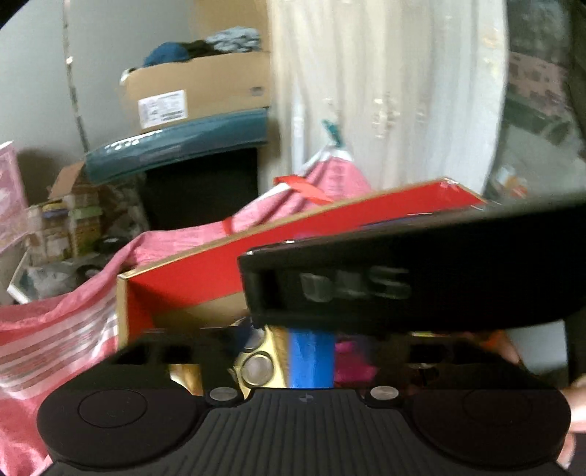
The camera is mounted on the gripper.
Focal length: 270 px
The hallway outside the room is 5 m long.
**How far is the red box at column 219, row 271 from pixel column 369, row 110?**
0.396 m

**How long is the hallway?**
5 m

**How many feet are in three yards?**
Nine feet

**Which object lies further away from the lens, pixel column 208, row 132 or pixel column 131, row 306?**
pixel column 208, row 132

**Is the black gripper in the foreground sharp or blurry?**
Blurry

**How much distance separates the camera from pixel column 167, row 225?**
0.620 m

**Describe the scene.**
A black gripper reaches over a red box with a light tan rim that holds several items. Behind it are pink striped fabric, a cardboard box with cloth on top, and a pale curtain. Jars stand in the background on the left.

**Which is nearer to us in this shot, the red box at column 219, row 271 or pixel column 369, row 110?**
the red box at column 219, row 271

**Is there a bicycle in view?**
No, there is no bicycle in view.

